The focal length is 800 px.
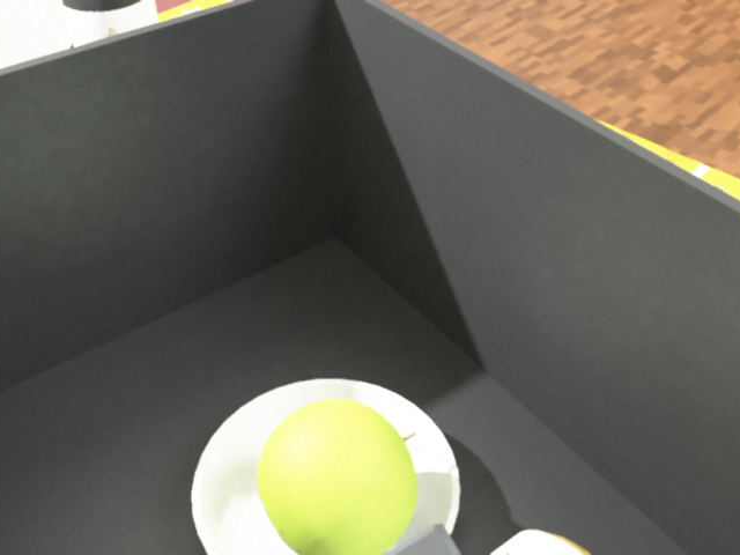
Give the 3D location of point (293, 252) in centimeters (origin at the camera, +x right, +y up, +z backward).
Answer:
(-4.8, 1.5, -49.7)

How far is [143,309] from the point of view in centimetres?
44.7

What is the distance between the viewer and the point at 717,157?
210.7 centimetres

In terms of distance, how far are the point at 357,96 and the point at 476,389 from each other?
0.166 metres

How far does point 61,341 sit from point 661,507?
1.011 feet

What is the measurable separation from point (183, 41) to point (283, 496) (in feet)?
0.692

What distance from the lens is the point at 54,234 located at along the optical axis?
0.386m

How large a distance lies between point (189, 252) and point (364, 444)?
0.604ft

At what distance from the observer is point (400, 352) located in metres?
0.440

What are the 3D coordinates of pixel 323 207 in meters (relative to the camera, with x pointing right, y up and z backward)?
(-0.029, 0.043, -0.491)

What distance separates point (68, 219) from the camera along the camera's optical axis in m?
0.386

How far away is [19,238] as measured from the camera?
0.375 meters

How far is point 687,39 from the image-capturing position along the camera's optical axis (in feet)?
8.532

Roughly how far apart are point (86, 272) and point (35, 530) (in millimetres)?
127

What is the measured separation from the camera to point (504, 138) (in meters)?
0.339

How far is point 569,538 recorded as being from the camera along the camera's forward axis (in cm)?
35.8

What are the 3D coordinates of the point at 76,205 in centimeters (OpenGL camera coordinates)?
(-14.2, 3.5, -38.4)

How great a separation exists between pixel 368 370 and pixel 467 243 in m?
0.090
